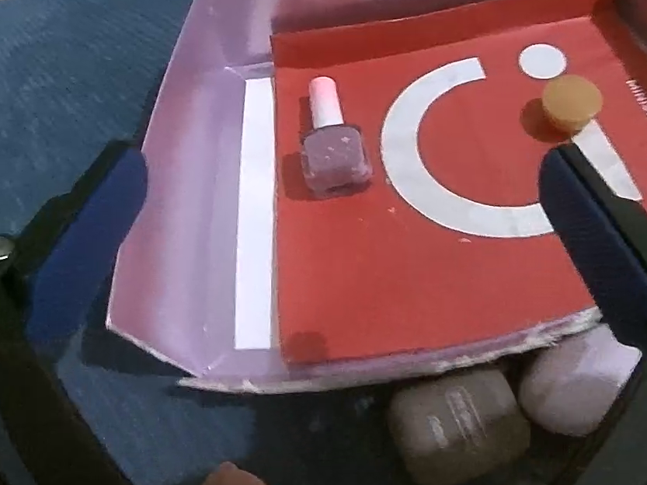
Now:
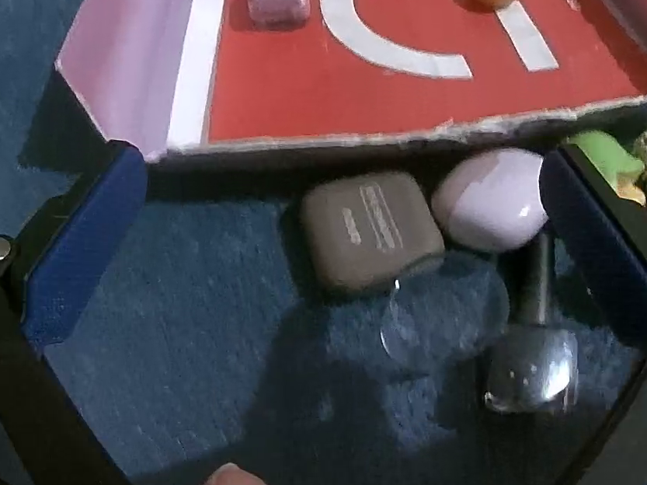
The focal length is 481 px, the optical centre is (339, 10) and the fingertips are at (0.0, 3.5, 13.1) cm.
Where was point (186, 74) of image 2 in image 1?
[245, 261]
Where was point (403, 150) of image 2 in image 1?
[490, 362]
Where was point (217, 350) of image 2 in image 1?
out of view
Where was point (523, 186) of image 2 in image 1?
[613, 365]
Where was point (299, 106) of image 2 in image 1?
[373, 299]
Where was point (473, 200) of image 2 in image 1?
[564, 393]
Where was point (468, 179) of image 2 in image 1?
[557, 371]
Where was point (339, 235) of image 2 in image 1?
[428, 445]
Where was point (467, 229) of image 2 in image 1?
[556, 421]
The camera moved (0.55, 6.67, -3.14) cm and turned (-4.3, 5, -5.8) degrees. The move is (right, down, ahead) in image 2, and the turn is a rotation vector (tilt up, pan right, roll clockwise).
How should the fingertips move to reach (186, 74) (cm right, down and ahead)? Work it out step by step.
Match in image 1: (245, 261)
Lens distortion: too large to triangulate
Depth by eye ≈ 24.6 cm
Right of the camera ≈ -8.1 cm
Down from the camera ≈ 3.4 cm
From the fingertips = (right, down, depth) − fingertips = (-8.1, 3.4, 24.6) − (0.0, 3.5, 13.1) = (-8.1, -0.1, 11.5) cm
Between the fingers? no
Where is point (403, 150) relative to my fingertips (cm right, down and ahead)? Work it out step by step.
Match in image 1: (490, 362)
Lens distortion: too large to triangulate
Depth by eye ≈ 18.0 cm
Right of the camera ≈ 2.5 cm
Down from the camera ≈ 5.4 cm
From the fingertips = (right, down, depth) − fingertips = (2.5, 5.4, 18.0) − (0.0, 3.5, 13.1) = (2.5, 1.9, 4.9) cm
Between the fingers? no
